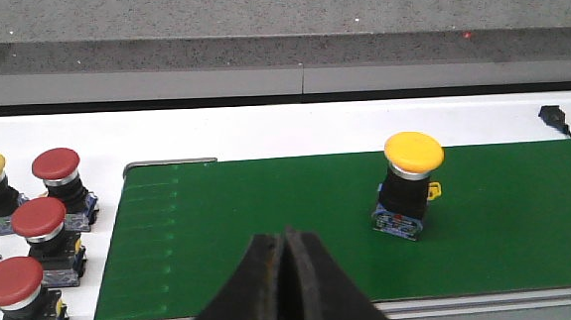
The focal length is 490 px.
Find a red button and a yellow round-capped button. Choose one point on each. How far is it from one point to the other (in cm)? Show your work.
Red button: pixel (14, 278), depth ≈ 32.5 cm
Yellow round-capped button: pixel (415, 153), depth ≈ 32.1 cm
Difference in the image plane ≈ 27.8 cm
Depth difference = 32.5 - 32.1 = 0.4 cm
Distance = √(difference in the image plane² + depth difference²) = √(27.8² + 0.4²) = 27.8 cm
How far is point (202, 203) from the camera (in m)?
0.383
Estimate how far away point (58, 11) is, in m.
0.584
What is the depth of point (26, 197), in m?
0.456
